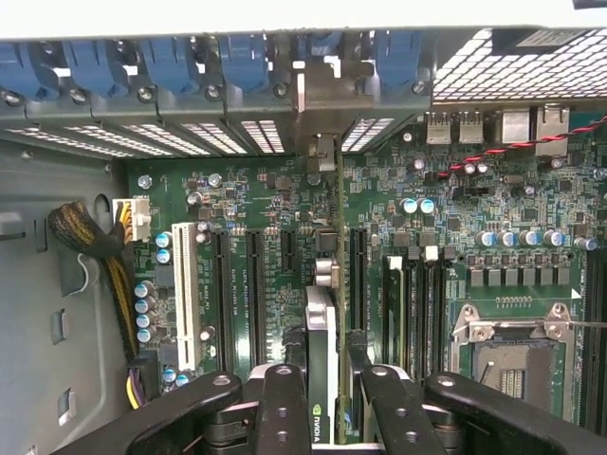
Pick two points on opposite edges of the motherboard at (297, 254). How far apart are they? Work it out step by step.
Real span ~ 27.5 cm
Edges: (134, 243), (587, 276)
Span in the image = sqrt((587 - 134)**2 + (276 - 243)**2) = 454 px
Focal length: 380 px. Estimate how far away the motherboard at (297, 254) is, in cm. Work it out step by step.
Distance from the camera = focal length * real span / span in the image = 380 * 27.5 / 454 = 23.0 cm
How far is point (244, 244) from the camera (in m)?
0.224
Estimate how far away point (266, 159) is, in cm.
22.1
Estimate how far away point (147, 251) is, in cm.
22.4
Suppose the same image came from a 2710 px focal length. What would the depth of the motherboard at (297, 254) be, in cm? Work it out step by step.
Distance from the camera = focal length * real span / span in the image = 2710 * 27.5 / 454 = 164.2 cm
